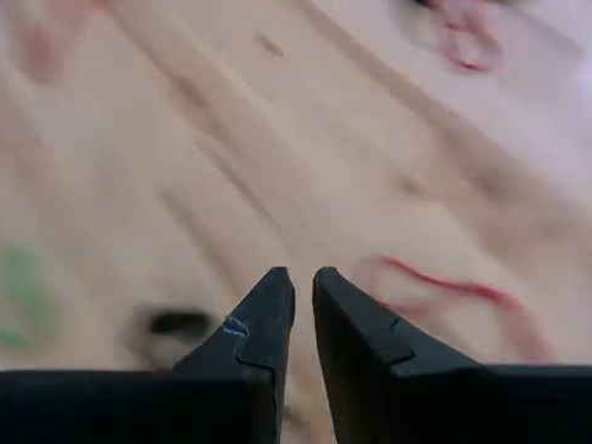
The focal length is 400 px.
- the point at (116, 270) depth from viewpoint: 9.8 inches
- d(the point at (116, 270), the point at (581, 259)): 10.8 inches
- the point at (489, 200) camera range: 9.7 inches
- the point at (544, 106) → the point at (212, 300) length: 9.5 inches
